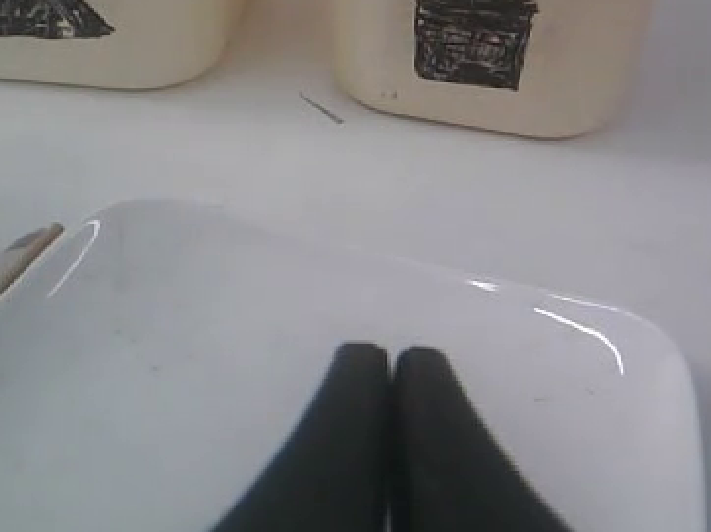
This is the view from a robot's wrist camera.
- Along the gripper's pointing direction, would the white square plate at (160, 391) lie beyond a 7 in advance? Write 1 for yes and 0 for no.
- 1
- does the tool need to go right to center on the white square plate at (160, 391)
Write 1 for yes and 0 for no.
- 0
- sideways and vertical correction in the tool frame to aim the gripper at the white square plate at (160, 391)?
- left 3.3 in, down 5.5 in
